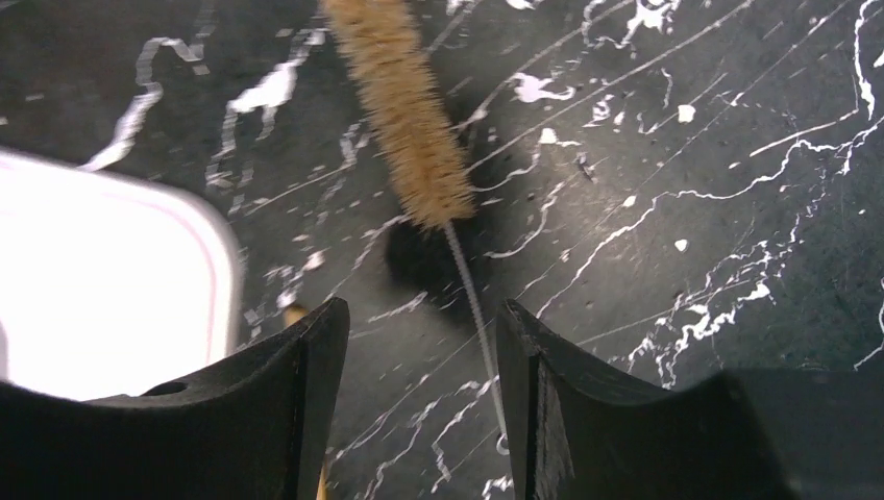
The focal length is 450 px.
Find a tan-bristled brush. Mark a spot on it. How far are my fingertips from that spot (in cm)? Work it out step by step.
Where the fingertips would meet: at (418, 308), depth ≈ 14.9 cm
Tan-bristled brush: at (372, 25), depth ≈ 15.9 cm
Forward = object depth − fingertip depth = 15.9 − 14.9 = 1.0 cm
Right of the fingertips ≈ -1.7 cm
Down from the fingertips ≈ -9.9 cm
Straight-line distance = √(forward² + right² + down²) = √(1.0² + (-1.7)² + (-9.9)²) = 10.1 cm
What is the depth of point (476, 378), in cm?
19.6
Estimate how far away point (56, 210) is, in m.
0.181
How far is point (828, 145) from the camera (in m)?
0.159
